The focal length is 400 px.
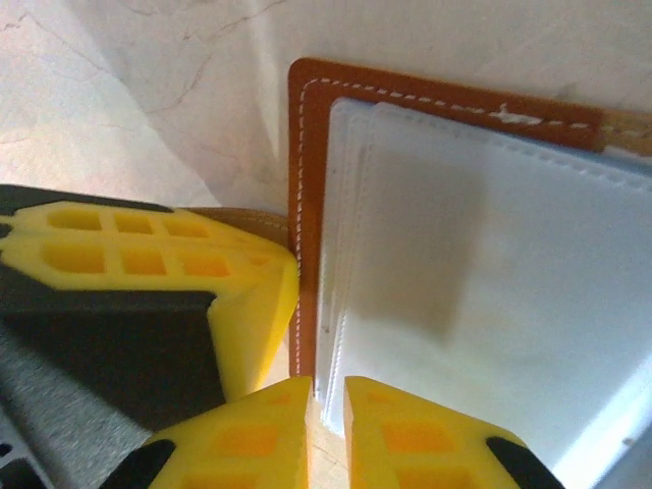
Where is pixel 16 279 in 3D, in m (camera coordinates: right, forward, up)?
(-0.049, 0.063, -0.005)

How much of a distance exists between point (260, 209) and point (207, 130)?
1.07 inches

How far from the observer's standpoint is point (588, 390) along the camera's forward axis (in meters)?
0.068

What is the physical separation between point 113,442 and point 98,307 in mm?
29

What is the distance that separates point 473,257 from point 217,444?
0.178 ft

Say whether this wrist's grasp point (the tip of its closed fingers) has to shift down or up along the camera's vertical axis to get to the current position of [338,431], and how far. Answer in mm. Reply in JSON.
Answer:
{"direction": "down", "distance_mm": 28}

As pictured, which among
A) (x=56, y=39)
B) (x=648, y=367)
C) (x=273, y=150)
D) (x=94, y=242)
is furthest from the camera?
(x=56, y=39)

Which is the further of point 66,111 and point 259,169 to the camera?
point 66,111

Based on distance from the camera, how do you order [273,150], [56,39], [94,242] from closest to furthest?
1. [94,242]
2. [273,150]
3. [56,39]

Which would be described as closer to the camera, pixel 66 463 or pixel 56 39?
pixel 66 463

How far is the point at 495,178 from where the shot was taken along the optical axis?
0.211ft

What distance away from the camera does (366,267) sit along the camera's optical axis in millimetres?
91

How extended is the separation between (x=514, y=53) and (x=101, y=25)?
0.405 ft

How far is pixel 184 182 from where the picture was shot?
13.3cm

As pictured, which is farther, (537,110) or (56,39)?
(56,39)

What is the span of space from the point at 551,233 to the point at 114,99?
140 mm

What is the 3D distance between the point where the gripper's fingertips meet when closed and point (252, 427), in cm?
2.8

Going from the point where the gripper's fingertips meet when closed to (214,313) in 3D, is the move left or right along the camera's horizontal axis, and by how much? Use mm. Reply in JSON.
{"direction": "left", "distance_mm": 21}

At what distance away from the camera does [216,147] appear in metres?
0.116

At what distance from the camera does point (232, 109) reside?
105mm

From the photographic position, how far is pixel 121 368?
6.7 centimetres

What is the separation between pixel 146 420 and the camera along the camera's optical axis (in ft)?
0.244

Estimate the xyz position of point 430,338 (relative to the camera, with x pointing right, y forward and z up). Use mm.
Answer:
(24, 86, -20)

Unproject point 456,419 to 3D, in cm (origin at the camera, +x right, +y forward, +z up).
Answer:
(2.3, 6.8, -3.0)

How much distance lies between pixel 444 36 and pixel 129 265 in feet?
0.237

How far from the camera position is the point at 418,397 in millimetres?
76

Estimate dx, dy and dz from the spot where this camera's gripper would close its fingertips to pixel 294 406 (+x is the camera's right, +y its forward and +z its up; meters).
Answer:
(-0.006, -0.019, 0.005)
